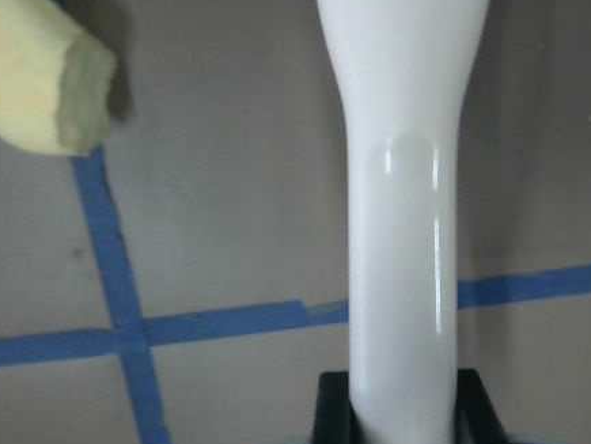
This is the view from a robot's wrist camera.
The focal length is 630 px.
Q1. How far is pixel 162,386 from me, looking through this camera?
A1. 21.4 cm

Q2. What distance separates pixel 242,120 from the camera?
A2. 18.2 cm

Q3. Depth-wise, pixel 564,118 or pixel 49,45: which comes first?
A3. Pixel 49,45

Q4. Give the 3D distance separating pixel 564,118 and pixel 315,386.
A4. 11.7 cm

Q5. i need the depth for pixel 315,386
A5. 21.2 cm

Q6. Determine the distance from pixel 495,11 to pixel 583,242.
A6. 7.8 cm

